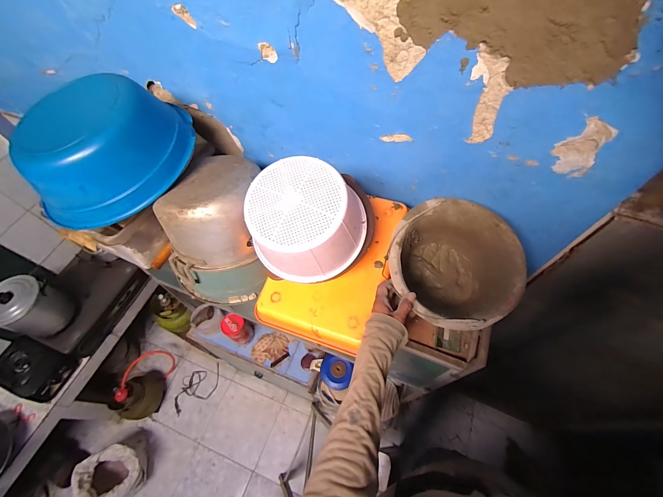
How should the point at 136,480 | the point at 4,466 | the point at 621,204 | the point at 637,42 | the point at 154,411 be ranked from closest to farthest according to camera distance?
the point at 637,42, the point at 621,204, the point at 4,466, the point at 136,480, the point at 154,411

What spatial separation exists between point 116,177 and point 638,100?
2.712 ft

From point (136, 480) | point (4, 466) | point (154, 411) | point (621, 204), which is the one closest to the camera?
point (621, 204)

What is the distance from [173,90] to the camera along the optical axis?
742 millimetres

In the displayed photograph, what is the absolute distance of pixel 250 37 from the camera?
0.549 m

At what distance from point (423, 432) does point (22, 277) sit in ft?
7.726

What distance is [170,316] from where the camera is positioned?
185.3 centimetres

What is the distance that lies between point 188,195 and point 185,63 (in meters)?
0.324

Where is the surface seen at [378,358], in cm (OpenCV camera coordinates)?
(7.6, 17.7, 48.3)

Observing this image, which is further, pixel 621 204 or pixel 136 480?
pixel 136 480

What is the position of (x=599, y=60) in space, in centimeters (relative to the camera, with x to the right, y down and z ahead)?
(35.0, -24.5, 39.3)

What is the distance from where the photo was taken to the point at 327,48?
51.1 cm

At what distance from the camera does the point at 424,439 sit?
1906 mm

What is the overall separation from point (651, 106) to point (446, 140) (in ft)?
0.891

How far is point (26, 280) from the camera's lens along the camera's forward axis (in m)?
1.416

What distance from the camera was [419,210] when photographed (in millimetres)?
612

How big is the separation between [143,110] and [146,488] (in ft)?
8.084

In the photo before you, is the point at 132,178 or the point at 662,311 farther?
the point at 662,311

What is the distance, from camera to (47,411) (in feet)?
5.315

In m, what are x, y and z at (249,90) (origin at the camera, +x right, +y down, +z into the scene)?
(-0.174, -0.336, 0.640)

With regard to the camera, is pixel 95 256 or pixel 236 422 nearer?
pixel 95 256

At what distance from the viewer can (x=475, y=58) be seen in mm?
443

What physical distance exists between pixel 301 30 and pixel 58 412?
219.9cm
